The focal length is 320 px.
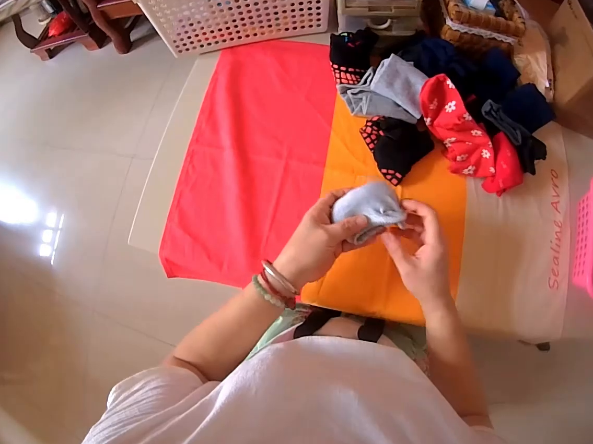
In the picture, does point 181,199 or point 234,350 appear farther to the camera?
point 181,199

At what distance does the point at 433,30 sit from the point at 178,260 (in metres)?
0.610

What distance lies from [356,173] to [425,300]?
0.217 metres

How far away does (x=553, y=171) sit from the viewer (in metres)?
0.448

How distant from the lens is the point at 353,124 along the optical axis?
19.23 inches

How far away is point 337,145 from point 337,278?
204mm

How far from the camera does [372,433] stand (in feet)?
0.677

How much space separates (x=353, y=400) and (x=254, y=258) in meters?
0.259

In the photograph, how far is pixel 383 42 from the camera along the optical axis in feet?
1.591

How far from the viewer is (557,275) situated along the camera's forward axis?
410 millimetres

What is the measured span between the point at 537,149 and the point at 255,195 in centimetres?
45.1

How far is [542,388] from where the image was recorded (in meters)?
0.615

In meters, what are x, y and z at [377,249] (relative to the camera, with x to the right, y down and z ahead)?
(0.114, 0.039, 0.443)

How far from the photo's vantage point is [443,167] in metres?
0.463

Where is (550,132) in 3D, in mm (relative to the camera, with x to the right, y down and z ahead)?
(499, -173, 461)

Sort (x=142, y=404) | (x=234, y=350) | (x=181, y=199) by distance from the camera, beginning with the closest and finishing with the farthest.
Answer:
(x=142, y=404)
(x=234, y=350)
(x=181, y=199)

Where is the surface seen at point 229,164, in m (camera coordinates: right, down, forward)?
(-0.104, -0.089, 0.485)

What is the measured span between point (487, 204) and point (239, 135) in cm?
41.5

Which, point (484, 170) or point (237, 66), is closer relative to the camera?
point (484, 170)

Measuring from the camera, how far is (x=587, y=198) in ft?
1.261

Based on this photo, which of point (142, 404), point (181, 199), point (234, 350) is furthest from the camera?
point (181, 199)

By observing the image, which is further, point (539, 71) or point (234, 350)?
point (539, 71)

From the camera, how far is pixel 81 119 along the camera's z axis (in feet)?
3.871
